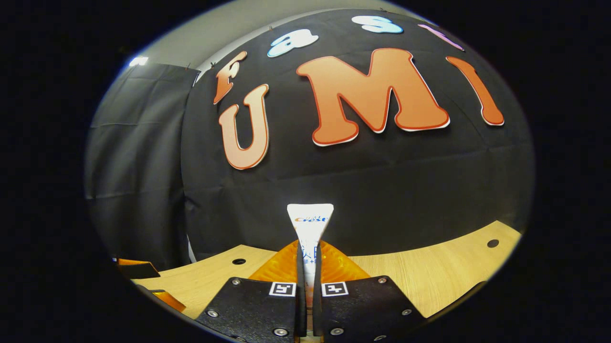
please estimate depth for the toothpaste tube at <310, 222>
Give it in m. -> About 0.153 m.
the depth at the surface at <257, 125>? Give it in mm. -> About 455 mm.
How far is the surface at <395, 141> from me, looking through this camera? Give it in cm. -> About 29.5 cm.
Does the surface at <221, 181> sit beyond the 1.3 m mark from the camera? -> No.
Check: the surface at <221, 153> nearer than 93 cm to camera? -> Yes.
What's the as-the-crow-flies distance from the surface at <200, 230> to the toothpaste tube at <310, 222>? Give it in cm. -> About 72.1 cm.
